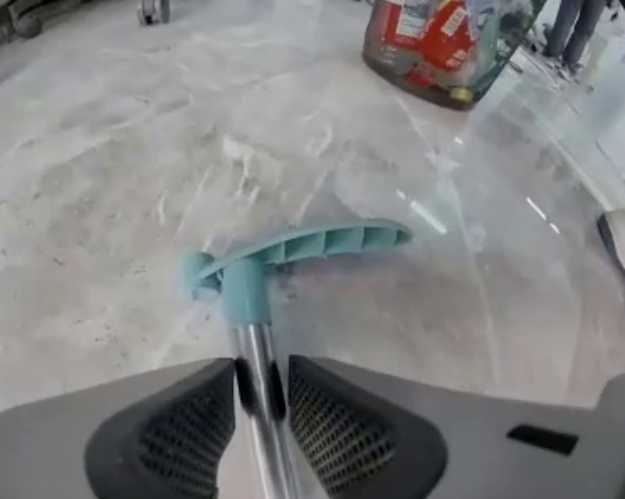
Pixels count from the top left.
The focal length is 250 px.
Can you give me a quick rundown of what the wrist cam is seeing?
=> The gripper's two dark textured pads are closed around a metal rod with a teal plastic piece on its end. Behind it is a pale, scuffed, shiny floor. Near the top there's a clear container with red packaging in it, and someone's legs are in the top right corner.
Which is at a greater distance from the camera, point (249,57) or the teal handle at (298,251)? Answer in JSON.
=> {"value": "point (249,57)"}
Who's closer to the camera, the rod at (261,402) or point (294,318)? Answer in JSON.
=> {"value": "rod at (261,402)"}
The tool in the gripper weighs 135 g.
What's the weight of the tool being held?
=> 135 g
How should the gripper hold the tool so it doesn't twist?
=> Firmly, with both pads square on the shaft.
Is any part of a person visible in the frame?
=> Yes, someone's legs show in the top right corner.
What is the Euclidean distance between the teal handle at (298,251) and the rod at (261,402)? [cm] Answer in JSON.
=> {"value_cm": 6.8}
